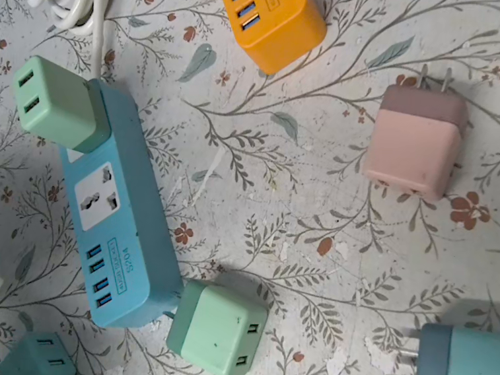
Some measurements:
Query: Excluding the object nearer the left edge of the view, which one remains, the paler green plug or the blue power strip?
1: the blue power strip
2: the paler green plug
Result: 2
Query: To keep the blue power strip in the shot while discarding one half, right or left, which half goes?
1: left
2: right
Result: 2
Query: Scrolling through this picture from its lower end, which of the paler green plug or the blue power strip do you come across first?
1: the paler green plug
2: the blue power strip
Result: 1
